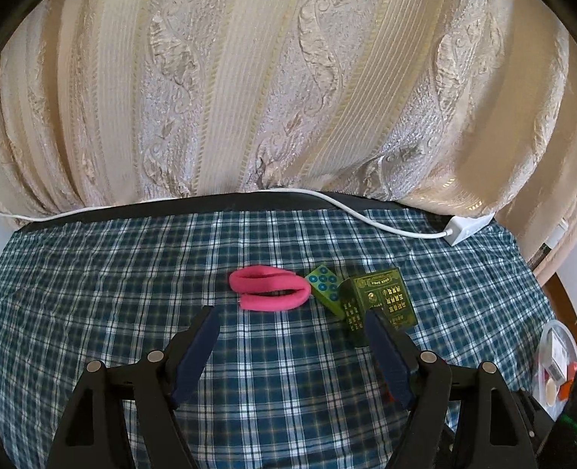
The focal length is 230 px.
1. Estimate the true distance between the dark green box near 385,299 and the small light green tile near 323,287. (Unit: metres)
0.066 metres
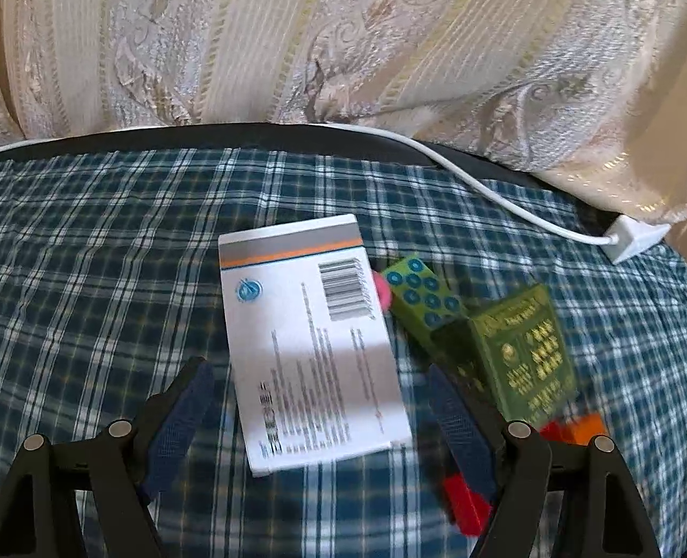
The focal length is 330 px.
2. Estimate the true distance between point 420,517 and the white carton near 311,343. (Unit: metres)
0.096 metres
